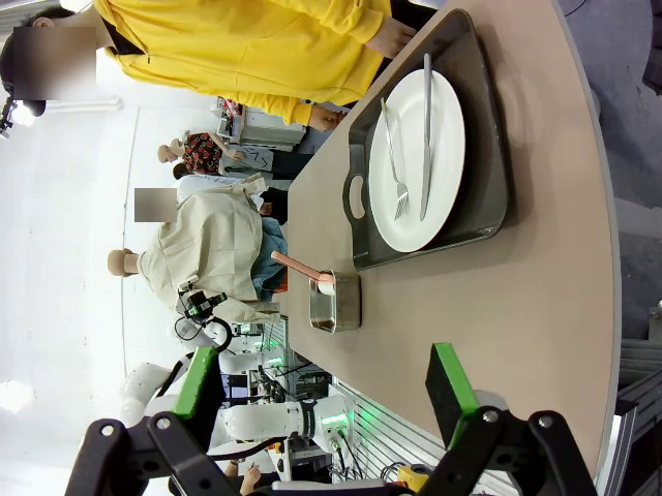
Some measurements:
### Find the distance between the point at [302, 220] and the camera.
117.4 centimetres

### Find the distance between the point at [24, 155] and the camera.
323.0 centimetres

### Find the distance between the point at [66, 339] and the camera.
338.8 centimetres

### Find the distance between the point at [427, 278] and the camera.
50.5 centimetres

